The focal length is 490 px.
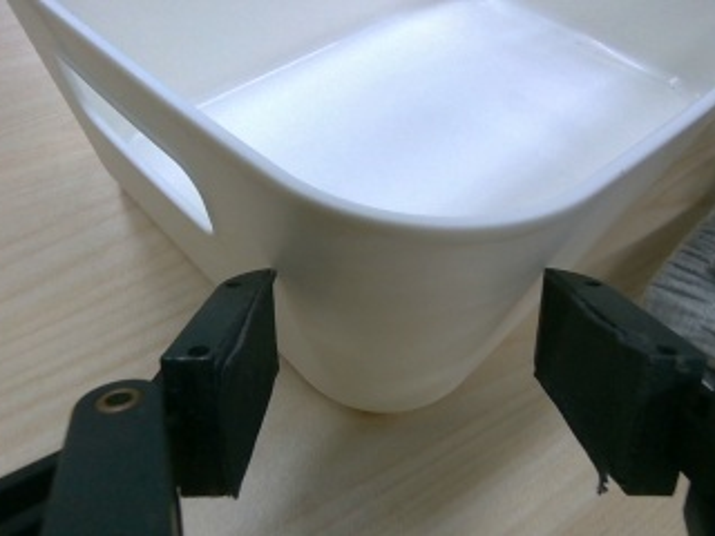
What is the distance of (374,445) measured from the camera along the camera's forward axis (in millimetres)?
144

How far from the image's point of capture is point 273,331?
3.81 inches

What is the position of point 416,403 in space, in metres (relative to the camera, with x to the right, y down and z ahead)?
(0.018, 0.041, 0.146)

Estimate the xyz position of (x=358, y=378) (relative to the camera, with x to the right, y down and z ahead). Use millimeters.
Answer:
(0, 27, 118)

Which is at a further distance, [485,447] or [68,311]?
[68,311]

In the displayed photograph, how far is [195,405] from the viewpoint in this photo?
69 millimetres

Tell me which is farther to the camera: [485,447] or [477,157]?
[477,157]

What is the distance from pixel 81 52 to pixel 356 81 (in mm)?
155

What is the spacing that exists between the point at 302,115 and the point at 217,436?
18.7 centimetres

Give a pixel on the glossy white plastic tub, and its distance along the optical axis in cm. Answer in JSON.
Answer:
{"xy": [398, 291], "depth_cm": 8.2}

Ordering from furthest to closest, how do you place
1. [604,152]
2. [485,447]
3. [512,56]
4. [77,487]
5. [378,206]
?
[512,56] > [604,152] > [378,206] > [485,447] > [77,487]

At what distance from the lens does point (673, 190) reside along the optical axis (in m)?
0.212

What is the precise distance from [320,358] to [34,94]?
22.3cm

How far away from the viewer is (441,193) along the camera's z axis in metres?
0.204

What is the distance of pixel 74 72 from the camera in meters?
0.145

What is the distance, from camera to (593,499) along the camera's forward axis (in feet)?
0.447

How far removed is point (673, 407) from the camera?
2.66 inches

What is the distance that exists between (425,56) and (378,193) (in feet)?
0.351
